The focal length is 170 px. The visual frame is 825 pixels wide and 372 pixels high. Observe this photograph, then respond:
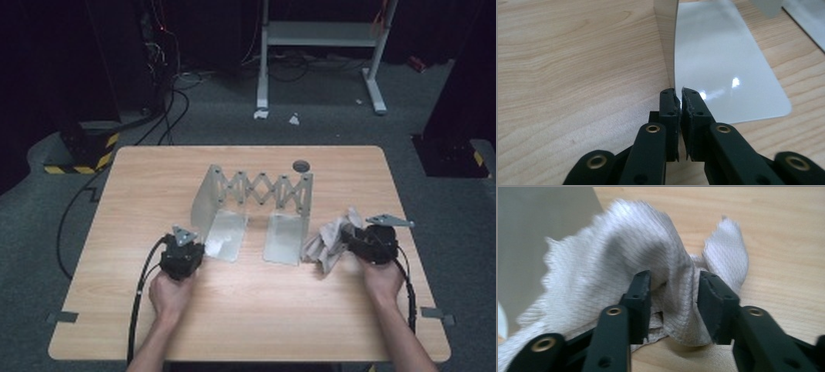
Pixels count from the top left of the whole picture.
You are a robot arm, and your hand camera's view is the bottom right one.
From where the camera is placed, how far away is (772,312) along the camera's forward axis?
123 millimetres

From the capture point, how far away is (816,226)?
0.16 metres

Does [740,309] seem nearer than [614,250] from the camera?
Yes

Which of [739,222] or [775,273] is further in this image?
[739,222]

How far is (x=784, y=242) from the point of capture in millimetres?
157

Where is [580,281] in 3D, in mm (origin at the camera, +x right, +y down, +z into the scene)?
(-47, 1, 97)

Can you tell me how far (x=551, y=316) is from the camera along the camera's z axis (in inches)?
4.55

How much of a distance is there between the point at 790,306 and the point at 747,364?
92 millimetres

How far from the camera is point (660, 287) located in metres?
0.11

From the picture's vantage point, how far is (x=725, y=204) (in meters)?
0.20

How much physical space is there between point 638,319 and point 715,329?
34 millimetres

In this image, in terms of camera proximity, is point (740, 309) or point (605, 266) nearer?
point (740, 309)

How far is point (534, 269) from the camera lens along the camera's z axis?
17.0 cm

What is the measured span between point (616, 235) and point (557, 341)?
0.189 feet

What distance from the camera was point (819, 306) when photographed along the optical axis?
0.12 m

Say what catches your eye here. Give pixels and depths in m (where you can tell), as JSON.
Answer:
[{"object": "grey plate", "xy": [536, 218]}, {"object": "cloth", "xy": [613, 244], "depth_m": 0.092}]

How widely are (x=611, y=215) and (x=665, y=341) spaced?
0.09 metres

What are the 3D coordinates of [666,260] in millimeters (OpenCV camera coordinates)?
(3, -11, 94)
